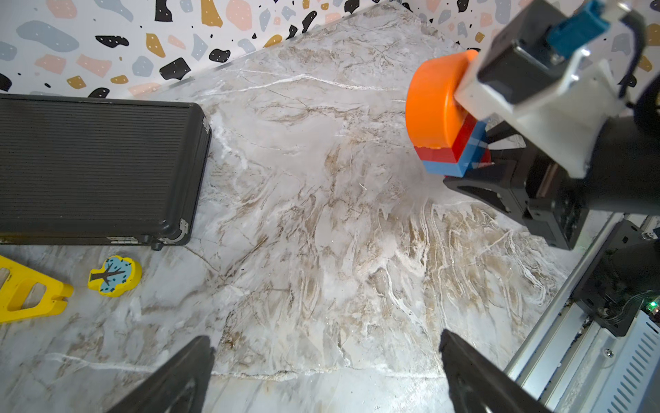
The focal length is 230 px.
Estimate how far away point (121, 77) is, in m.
0.444
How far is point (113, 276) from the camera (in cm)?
30.2
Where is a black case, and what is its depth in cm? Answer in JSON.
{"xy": [101, 162], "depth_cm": 31.4}
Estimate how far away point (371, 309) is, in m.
0.321
